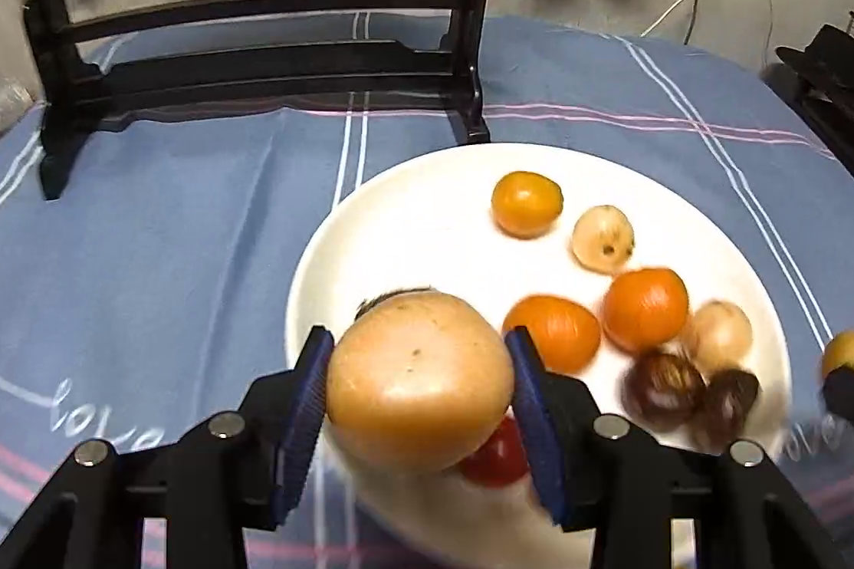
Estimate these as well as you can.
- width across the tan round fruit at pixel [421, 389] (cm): 4.3
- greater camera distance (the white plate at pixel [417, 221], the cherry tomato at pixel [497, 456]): white plate
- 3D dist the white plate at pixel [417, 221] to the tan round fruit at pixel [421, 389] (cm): 18.2
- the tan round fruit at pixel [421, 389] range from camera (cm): 9.3
